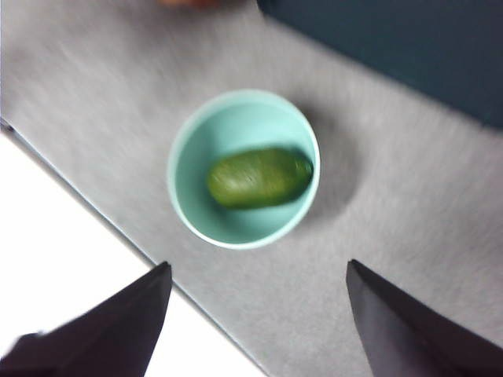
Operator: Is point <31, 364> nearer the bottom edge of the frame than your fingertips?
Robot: yes
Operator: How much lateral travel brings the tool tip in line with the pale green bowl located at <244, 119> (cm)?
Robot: 1.2 to the left
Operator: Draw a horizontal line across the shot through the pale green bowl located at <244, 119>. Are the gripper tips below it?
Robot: yes
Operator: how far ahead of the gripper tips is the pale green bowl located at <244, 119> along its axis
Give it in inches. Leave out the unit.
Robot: 7.7
